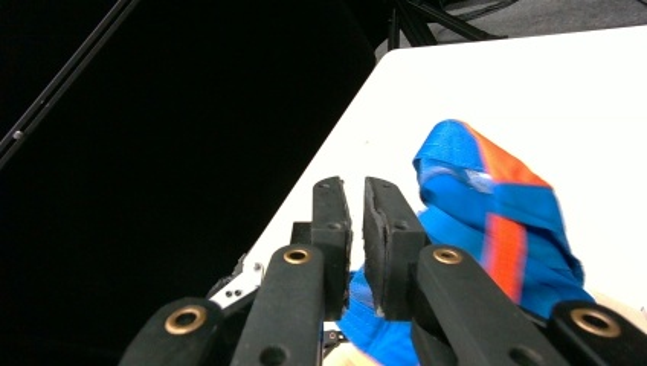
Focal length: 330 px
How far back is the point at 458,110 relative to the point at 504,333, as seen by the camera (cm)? 41.3
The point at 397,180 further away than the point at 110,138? no
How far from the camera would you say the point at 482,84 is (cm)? 45.7
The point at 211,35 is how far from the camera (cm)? 105.0
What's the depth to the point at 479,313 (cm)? 5.5
